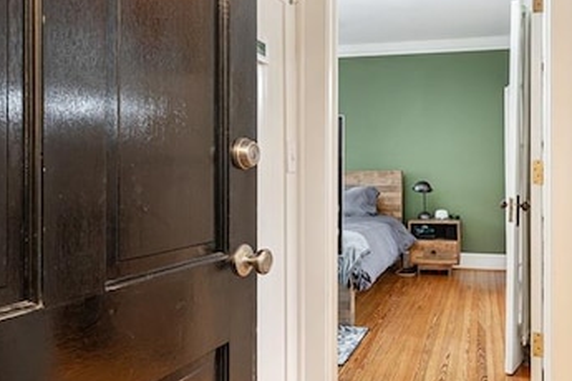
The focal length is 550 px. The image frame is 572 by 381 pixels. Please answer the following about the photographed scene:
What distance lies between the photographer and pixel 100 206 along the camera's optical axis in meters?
0.76

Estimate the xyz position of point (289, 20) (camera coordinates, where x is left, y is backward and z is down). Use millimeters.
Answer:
(-17, -2205, -693)

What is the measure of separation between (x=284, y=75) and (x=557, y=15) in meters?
1.08

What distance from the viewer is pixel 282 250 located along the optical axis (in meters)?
2.19

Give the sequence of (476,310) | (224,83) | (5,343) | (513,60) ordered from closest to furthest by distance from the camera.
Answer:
1. (5,343)
2. (224,83)
3. (513,60)
4. (476,310)

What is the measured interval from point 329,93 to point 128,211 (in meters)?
1.58

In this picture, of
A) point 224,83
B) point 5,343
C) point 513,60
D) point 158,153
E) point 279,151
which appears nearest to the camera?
point 5,343

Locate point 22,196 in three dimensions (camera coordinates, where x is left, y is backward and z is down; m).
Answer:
(0.29, -0.65, 0.00)

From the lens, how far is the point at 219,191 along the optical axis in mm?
1031

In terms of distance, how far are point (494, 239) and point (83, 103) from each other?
228 inches

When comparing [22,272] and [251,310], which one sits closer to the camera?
[22,272]

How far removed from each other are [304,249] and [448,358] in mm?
1519

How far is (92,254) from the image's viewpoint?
0.75 m

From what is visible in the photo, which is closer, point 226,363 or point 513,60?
point 226,363

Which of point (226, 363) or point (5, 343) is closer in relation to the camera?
point (5, 343)

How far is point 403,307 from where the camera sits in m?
4.50

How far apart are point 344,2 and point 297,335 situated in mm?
3189

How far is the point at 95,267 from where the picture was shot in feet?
2.46

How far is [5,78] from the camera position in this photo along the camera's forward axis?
0.62 m

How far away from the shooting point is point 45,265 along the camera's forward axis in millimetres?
675

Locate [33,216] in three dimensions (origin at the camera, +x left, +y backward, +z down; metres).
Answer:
(0.29, -0.66, 0.03)

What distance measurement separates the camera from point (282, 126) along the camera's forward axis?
85.4 inches

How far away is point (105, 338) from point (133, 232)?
0.49 ft
